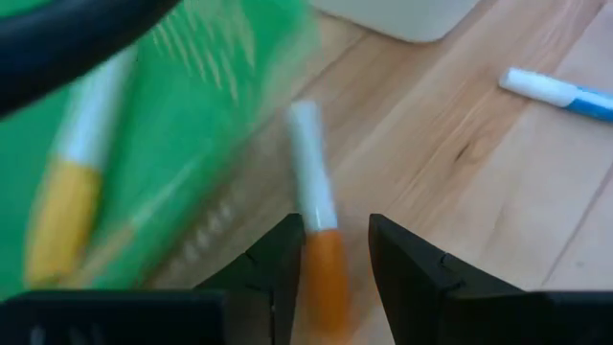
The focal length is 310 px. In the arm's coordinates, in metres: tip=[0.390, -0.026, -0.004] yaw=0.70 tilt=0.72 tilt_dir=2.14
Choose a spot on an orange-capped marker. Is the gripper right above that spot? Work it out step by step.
Orange-capped marker: at (321, 240)
Going straight down, the gripper lands at: (337, 229)
Gap right in the picture ≈ -0.006 m
Gap up in the picture ≈ -0.003 m
Picture right, in the arm's axes = (cos(yaw), sin(yaw)) = (cos(0.70), sin(0.70)) = (0.765, 0.644)
Picture up, in the arm's axes = (-sin(yaw), cos(yaw)) = (-0.644, 0.765)
Move = gap right × picture right + gap up × picture up = -0.006 × (0.765, 0.644) + (-0.003) × (-0.644, 0.765) = (-0.003, -0.006) m
Goal = tip + move = (0.390, -0.026) + (-0.003, -0.006) = (0.387, -0.032) m
Length of the move = √((-0.003)² + (-0.006)²) = 0.007 m
Lined up (within 0.02 m)? 0.007 < 0.02, so yes
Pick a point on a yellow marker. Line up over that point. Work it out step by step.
Yellow marker: at (66, 201)
Going straight down, the gripper lands at: (337, 229)
Gap right in the picture ≈ -0.092 m
Gap up in the picture ≈ 0.008 m
Picture right, in the arm's axes = (cos(yaw), sin(yaw)) = (cos(0.70), sin(0.70)) = (0.765, 0.644)
Picture up, in the arm's axes = (-sin(yaw), cos(yaw)) = (-0.644, 0.765)
Move = gap right × picture right + gap up × picture up = -0.092 × (0.765, 0.644) + 0.008 × (-0.644, 0.765) = (-0.076, -0.053) m
Goal = tip + move = (0.390, -0.026) + (-0.076, -0.053) = (0.314, -0.079) m
Length of the move = √((-0.076)² + (-0.053)²) = 0.093 m
Already lined up (within 0.02 m)? 0.093 ≥ 0.02, so no
